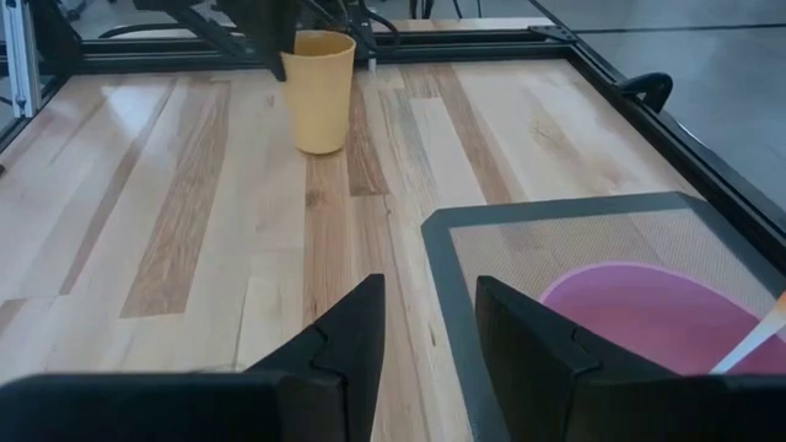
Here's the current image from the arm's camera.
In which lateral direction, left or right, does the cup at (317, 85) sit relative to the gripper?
Left, judging by the image.

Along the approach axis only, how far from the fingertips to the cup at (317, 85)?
Around 30.6 cm forward.

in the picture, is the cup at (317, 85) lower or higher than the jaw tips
In the picture, the cup at (317, 85) appears higher than the jaw tips.

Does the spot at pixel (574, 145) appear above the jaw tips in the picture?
Yes.

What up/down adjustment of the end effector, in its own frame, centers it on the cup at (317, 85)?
The gripper should go 4.5 cm up.

